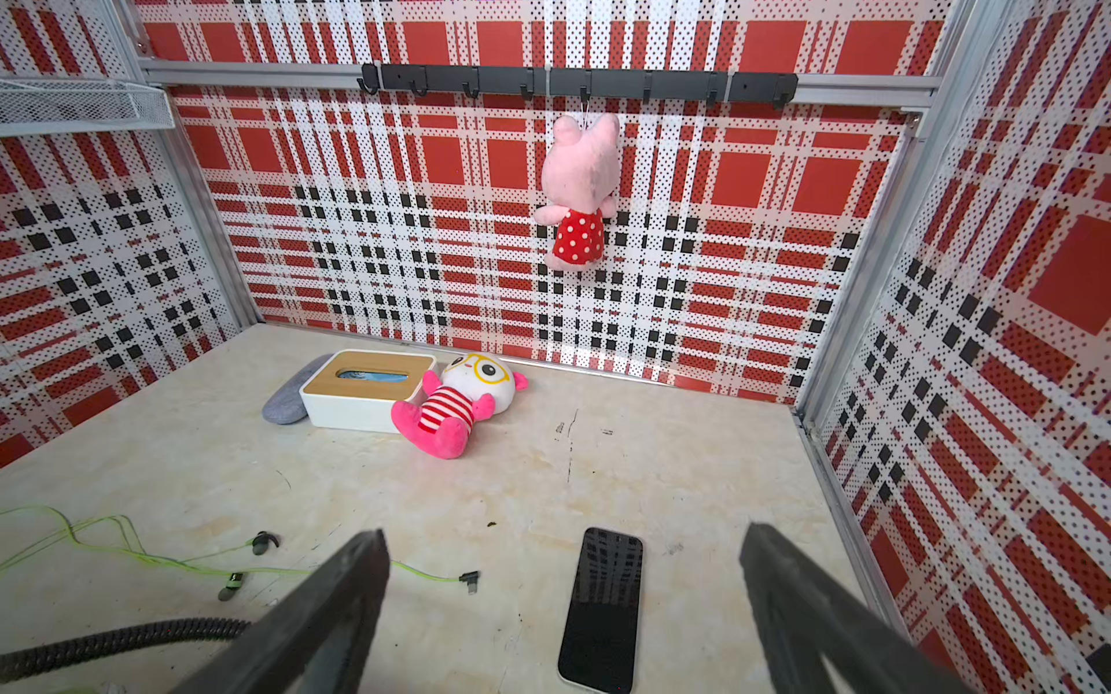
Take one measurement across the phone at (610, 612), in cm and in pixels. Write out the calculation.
Physical span ≈ 7.1 cm
Edge pixels: (569, 604), (638, 618)
Span in the image = sqrt((638 - 569)^2 + (618 - 604)^2) = 70 px
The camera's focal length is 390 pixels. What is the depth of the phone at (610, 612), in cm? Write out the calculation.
Depth = focal length * physical span / span in the image = 390 * 7.1 / 70 = 39.6 cm
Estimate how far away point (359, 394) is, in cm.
58.2
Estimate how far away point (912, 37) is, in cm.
45.7
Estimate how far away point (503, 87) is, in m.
0.544
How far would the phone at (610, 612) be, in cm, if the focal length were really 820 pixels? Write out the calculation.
Depth = focal length * physical span / span in the image = 820 * 7.1 / 70 = 83.2 cm
